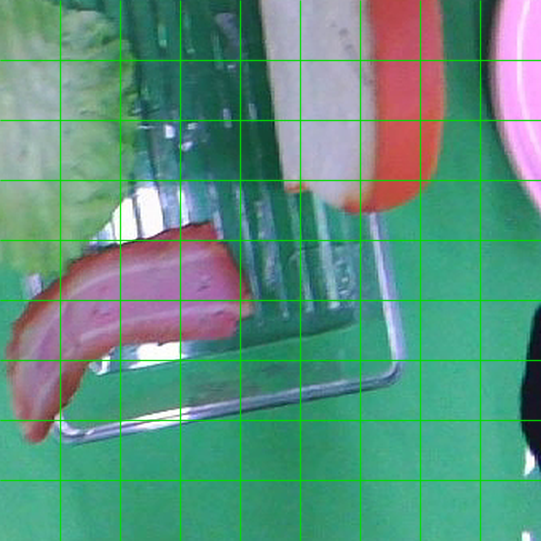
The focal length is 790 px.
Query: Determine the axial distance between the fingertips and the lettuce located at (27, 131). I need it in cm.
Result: 18 centimetres
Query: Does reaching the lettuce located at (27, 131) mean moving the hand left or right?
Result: left
